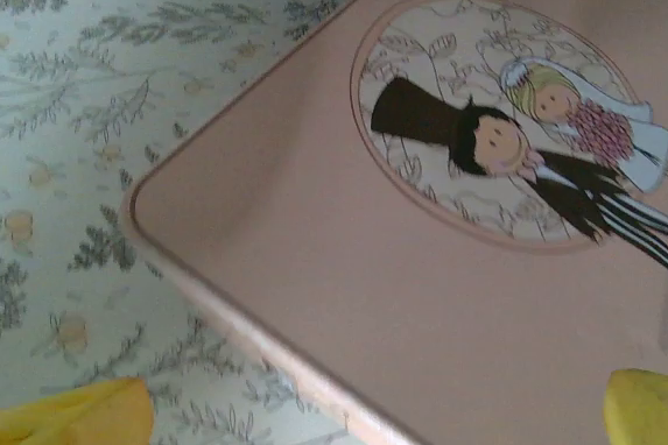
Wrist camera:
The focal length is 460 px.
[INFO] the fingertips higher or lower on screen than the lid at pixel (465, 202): lower
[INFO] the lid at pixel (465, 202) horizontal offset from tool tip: right: 3 centimetres
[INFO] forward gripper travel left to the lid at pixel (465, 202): 7 centimetres
